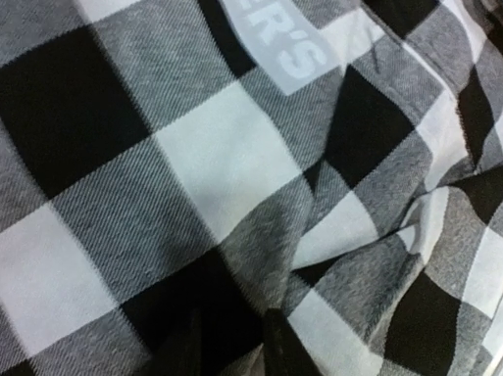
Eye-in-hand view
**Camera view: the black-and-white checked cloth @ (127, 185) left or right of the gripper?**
left

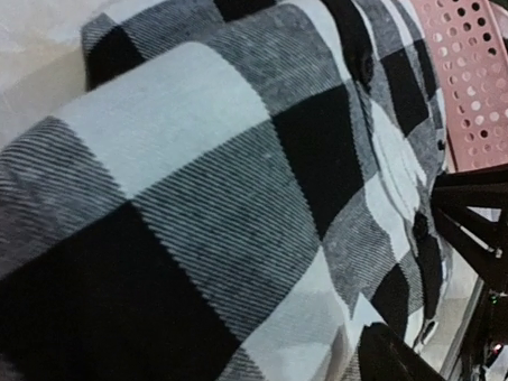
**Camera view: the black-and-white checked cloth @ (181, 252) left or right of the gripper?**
left

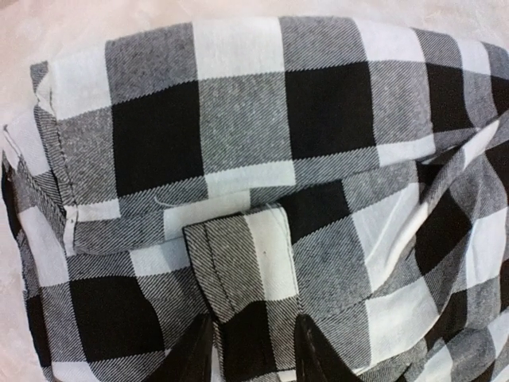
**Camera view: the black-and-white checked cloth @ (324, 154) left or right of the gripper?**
right

